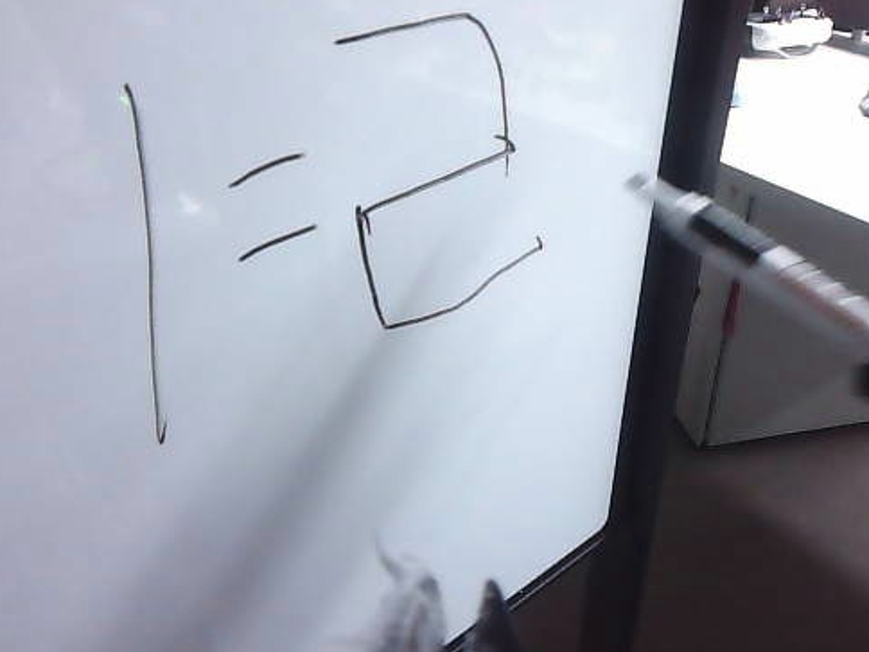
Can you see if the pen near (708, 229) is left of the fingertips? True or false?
false
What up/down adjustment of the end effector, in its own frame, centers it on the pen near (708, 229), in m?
0.044 m down
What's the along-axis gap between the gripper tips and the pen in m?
0.200 m
